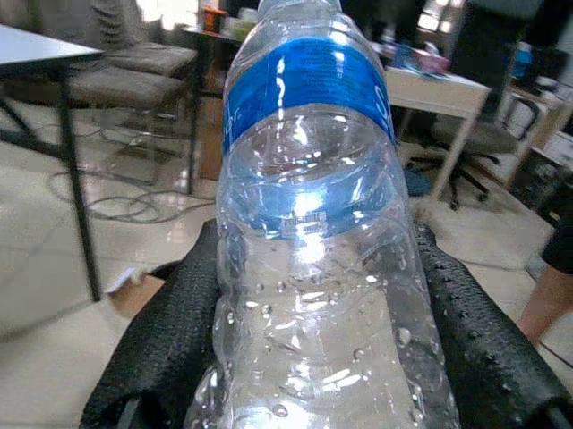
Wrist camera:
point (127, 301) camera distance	32 inches
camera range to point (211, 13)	53 inches
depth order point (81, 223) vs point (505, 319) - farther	Point (81, 223)
